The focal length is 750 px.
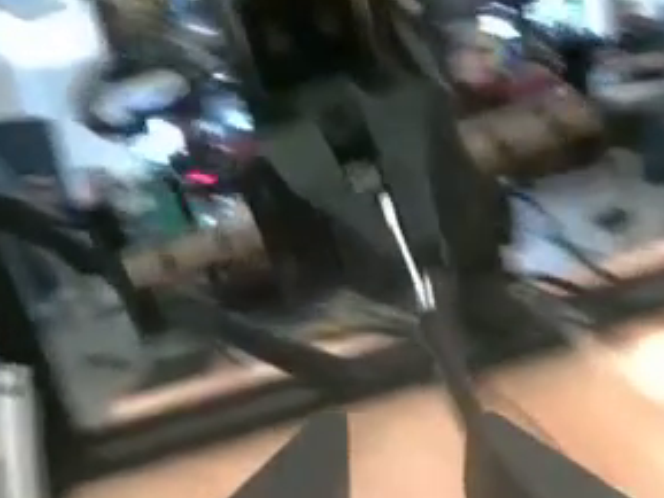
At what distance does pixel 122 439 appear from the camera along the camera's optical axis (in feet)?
1.909

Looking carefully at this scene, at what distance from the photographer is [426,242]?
0.220 m

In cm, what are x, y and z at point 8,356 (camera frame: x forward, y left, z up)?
(52.8, 23.1, -7.7)

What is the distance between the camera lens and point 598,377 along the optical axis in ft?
1.676

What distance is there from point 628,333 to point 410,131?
40.9cm

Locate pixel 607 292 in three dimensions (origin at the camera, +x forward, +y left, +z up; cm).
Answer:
(61.8, -23.0, -3.7)

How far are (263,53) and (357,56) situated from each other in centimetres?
3.3

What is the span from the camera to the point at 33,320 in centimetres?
53.5

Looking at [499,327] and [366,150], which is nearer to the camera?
[366,150]

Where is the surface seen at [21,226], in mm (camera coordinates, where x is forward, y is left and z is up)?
(526, 217, 15)

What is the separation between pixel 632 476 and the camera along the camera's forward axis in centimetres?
38.6

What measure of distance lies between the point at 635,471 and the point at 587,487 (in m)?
0.354

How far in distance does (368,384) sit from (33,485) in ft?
0.820

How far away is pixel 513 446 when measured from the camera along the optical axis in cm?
8.9

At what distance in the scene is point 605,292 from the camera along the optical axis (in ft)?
2.032

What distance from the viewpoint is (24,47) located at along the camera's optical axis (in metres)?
4.511

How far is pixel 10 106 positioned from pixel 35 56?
0.336 meters

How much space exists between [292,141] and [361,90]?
2.9 centimetres

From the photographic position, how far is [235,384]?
2.090 ft
